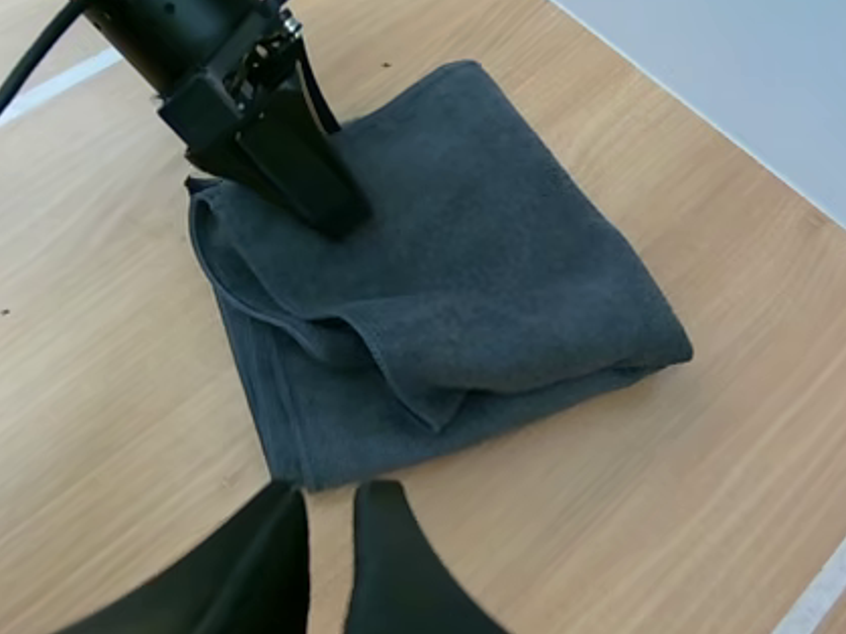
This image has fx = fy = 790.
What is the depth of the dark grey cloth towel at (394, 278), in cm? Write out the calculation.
Real size ≈ 17.8 cm
Endpoints: (231, 340), (591, 205)
Size in pixels = √((591 − 231)² + (340 − 205)²) = 384 px
Distance from the camera = focal length × real size / size in pixels = 790 × 17.8 / 384 = 36.6 cm
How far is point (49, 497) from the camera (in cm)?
32.7
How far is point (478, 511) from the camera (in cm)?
33.9
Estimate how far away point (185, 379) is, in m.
0.356
